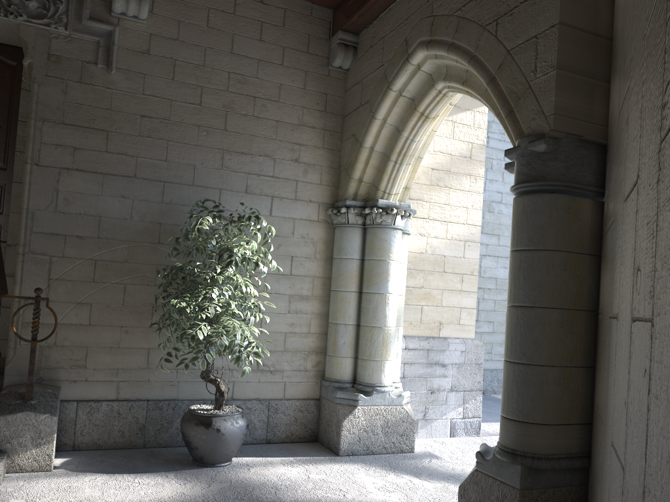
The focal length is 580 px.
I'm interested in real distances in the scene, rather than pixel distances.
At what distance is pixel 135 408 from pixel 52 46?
89.9 inches

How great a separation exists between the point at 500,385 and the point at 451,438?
2.88m

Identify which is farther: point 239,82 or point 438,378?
point 438,378

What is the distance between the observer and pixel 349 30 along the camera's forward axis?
13.4 ft

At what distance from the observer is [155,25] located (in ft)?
12.3

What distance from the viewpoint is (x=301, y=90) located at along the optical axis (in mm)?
4156

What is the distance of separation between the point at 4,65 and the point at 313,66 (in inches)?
94.5

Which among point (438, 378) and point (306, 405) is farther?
point (438, 378)

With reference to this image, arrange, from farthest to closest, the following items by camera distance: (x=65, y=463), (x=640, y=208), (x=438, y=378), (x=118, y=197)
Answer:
(x=438, y=378)
(x=118, y=197)
(x=65, y=463)
(x=640, y=208)

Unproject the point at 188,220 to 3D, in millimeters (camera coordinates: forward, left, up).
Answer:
(3831, 967, 380)

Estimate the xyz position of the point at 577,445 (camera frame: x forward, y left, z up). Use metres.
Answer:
(2.36, -0.99, -0.68)

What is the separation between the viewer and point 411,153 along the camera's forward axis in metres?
3.87

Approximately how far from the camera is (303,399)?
415 cm

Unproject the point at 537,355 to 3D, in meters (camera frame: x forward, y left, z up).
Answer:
(2.32, -0.81, -0.31)

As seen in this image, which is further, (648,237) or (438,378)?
(438,378)

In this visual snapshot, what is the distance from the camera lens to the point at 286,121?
4113 mm

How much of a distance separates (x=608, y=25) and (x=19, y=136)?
348 cm

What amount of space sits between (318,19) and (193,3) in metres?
0.90

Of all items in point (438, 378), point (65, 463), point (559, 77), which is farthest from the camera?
point (438, 378)

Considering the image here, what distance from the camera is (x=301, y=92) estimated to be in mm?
4156

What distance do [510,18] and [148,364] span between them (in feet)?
9.37

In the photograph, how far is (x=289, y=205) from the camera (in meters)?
4.12

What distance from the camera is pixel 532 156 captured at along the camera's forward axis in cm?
238
